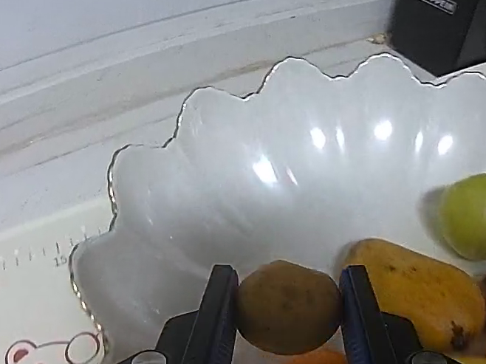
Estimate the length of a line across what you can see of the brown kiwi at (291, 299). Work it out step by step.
Real size ≈ 2.4 cm
Endpoints: (274, 353), (302, 265)
Size in the image = √((302 - 274)² + (353 - 265)²) = 92 px
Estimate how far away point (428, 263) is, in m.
0.204
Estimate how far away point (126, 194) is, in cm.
20.7
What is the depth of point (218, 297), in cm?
10.3
